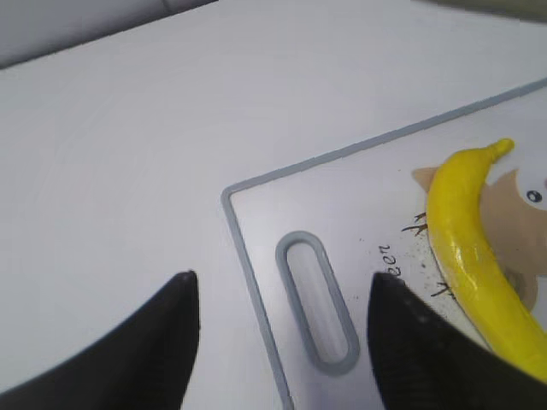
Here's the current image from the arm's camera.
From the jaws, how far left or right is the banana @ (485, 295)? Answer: 0.144 metres to the right.
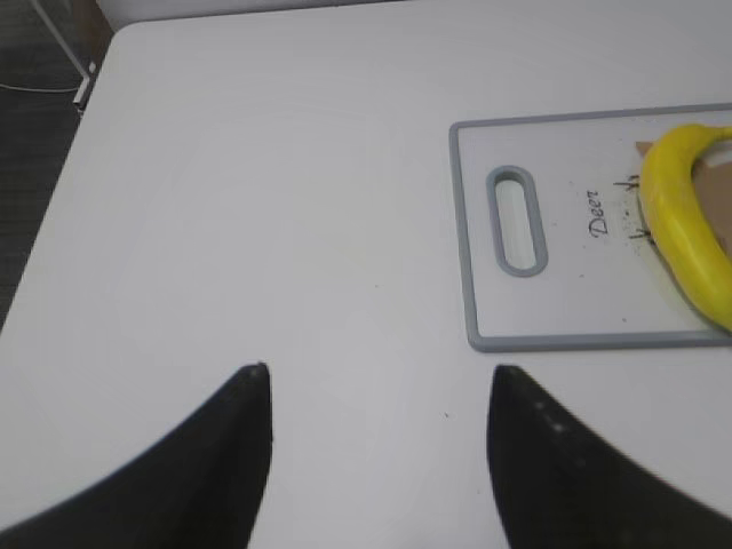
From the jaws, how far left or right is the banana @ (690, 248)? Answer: 0.224 metres to the right.
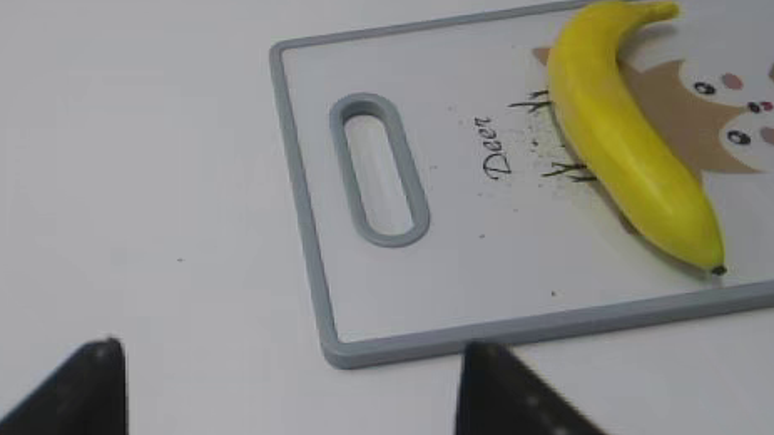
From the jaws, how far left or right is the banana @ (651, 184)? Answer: 0.176 metres to the right.
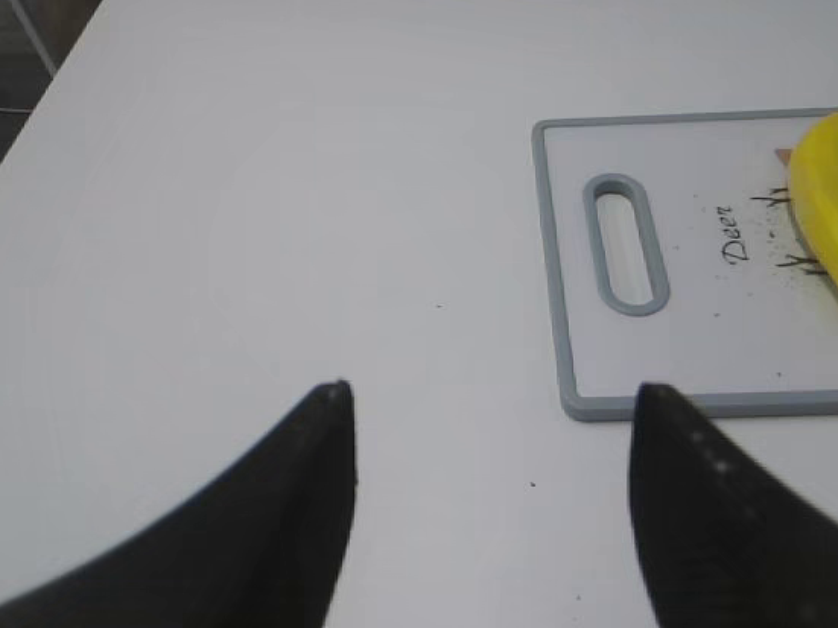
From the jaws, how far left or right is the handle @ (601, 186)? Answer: 0.075 metres to the right.
